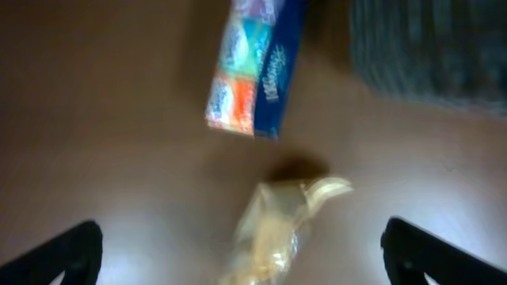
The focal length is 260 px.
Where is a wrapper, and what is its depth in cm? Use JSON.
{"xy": [245, 109], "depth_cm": 25.1}
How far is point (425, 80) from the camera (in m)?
0.146
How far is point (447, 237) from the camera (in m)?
0.326
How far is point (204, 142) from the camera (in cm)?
31.7
